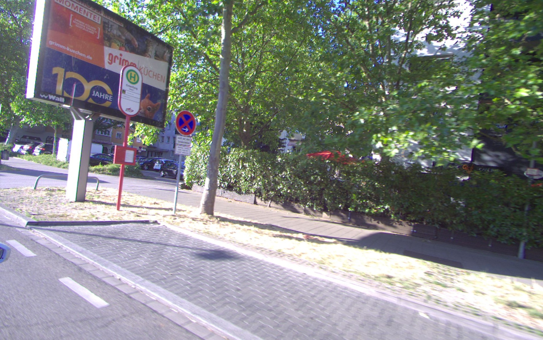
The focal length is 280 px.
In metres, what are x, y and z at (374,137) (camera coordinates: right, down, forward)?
(2.29, -0.88, 6.31)

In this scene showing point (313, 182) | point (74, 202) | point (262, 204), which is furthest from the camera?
point (262, 204)

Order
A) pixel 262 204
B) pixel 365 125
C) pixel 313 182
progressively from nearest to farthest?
pixel 365 125, pixel 313 182, pixel 262 204

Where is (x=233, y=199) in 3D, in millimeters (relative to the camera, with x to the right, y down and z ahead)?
(-1870, 987, 13304)

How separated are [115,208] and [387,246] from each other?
23.9 feet

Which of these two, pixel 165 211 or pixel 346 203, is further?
pixel 346 203

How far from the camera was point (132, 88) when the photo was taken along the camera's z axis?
6832 mm

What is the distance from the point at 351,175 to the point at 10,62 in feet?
107

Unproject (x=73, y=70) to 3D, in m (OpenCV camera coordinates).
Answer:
(-5.37, -2.78, 7.54)

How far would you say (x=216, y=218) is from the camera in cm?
733

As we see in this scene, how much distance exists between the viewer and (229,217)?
8.35 meters

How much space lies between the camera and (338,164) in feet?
36.3

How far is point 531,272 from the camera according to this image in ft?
21.6

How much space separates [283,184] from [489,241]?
7208 millimetres

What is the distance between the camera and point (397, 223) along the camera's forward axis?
9866 mm

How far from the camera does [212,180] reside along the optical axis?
23.9 feet

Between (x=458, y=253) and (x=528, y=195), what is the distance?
2471 mm

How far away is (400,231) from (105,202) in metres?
9.64

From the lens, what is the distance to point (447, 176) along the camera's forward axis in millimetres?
8844

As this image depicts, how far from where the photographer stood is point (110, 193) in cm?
1018

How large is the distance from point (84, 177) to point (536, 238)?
1283 centimetres

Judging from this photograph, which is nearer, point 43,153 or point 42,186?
point 42,186
